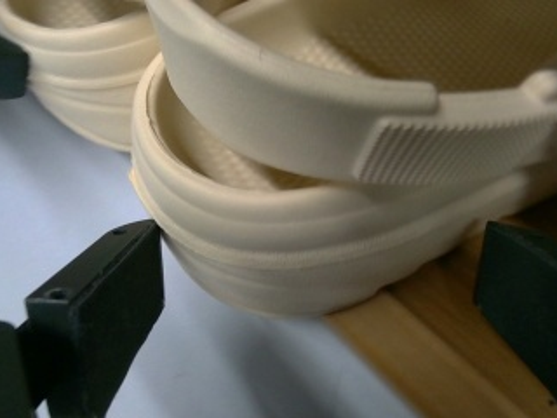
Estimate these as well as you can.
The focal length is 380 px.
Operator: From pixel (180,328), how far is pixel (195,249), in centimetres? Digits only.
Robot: 5.9
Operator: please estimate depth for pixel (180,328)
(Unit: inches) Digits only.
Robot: 5.1
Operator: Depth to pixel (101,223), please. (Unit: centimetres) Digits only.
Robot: 15.1
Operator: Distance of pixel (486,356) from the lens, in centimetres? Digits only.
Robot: 11.3
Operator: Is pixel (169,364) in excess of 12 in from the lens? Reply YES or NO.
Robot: NO
